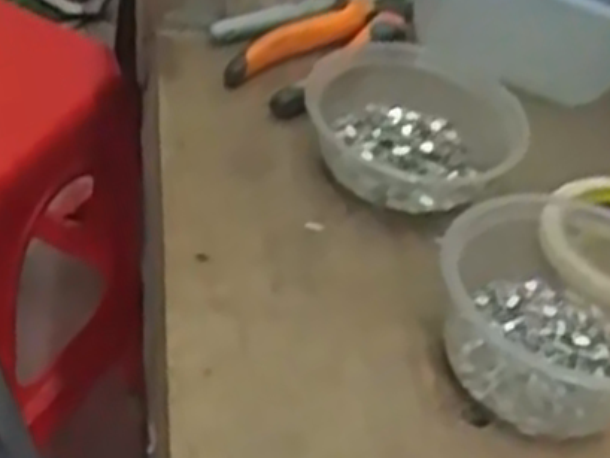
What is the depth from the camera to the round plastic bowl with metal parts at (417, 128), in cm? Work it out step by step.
Opposite edges: (313, 127), (529, 127)
Physical span across the line of sight ≈ 11.6 cm
Span in the image = 529 − 313 = 216 px
Focal length ≈ 1160 px
Depth = focal length × physical span / span in the image = 1160 × 11.6 / 216 = 62.3 cm
